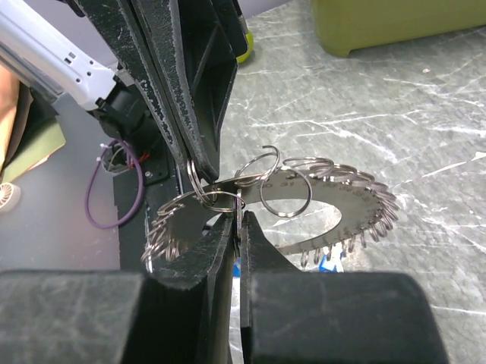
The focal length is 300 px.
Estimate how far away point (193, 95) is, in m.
0.122
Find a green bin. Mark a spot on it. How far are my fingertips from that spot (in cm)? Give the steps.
Where the fingertips would meet: at (237, 217), depth ≈ 14.9 cm
Green bin: at (348, 26), depth ≈ 50.0 cm
Forward = object depth - fingertip depth = 50.0 - 14.9 = 35.1 cm
Right of the fingertips ≈ 17.3 cm
Down from the fingertips ≈ -27.9 cm
Straight-line distance = √(forward² + right² + down²) = √(35.1² + 17.3² + (-27.9)²) = 48.1 cm
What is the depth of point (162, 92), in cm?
11.6
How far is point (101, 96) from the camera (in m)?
0.448
